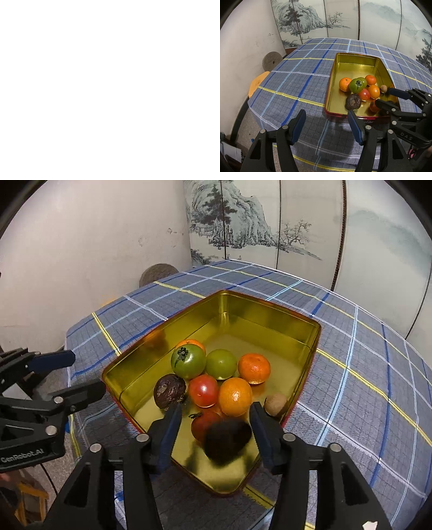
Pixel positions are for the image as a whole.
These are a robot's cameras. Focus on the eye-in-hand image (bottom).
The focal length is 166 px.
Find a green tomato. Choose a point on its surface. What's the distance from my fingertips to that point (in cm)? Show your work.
Where the fingertips would meet: at (215, 408), depth ≈ 12.9 cm
Green tomato: at (188, 360), depth ≈ 15.6 cm
Forward = object depth − fingertip depth = 15.6 − 12.9 = 2.7 cm
Right of the fingertips ≈ -2.5 cm
Down from the fingertips ≈ -3.9 cm
Total distance = √(forward² + right² + down²) = √(2.7² + (-2.5)² + (-3.9)²) = 5.4 cm
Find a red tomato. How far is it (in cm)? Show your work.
Position in the image: (203, 390)
Opposite edges: (190, 398), (218, 384)
Span in the image = √((218 − 190)² + (398 − 384)²) = 31 px
Real span ≈ 3.2 cm
Distance = focal length × real span ÷ span in the image = 166 × 3.2 ÷ 31 = 17.1 cm
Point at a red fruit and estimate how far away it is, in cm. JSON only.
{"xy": [202, 423], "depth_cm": 13.8}
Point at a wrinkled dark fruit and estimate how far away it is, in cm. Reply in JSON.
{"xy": [169, 391], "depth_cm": 16.0}
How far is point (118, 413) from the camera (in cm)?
17.4
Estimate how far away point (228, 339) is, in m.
0.252
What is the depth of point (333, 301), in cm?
35.8
